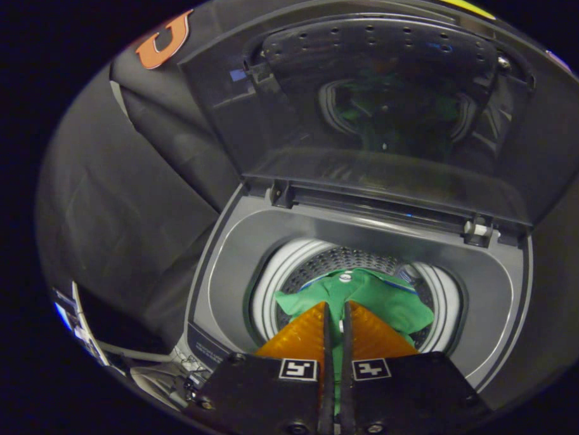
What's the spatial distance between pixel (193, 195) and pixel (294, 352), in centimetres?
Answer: Around 90.6 centimetres.
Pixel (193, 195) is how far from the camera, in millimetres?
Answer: It's about 848 millimetres away.
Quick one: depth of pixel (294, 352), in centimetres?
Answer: It's roughly 8.2 centimetres from the lens.
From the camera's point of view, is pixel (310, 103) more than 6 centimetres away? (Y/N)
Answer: Y.
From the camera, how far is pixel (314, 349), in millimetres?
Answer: It's 83 millimetres away.
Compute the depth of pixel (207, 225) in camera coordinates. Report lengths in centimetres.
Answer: The camera is 98.5 centimetres from pixel (207, 225).
